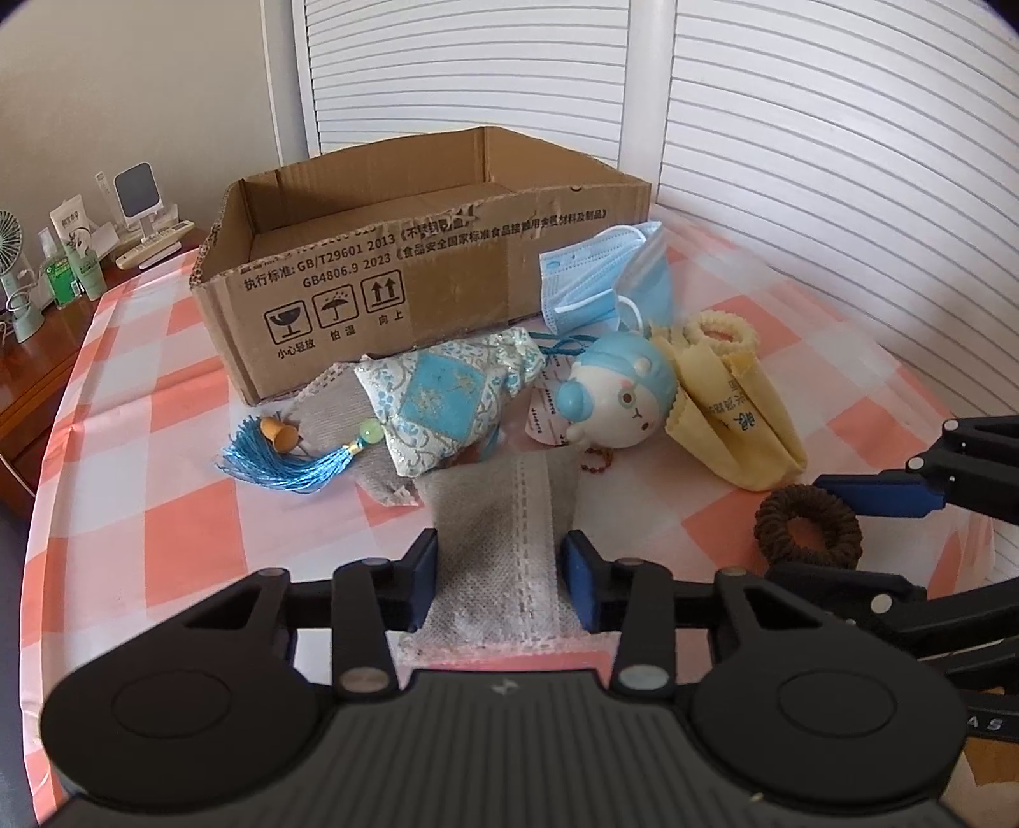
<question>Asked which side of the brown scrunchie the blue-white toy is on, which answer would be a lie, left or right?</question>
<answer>right</answer>
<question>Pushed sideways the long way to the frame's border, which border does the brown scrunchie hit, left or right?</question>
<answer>left</answer>
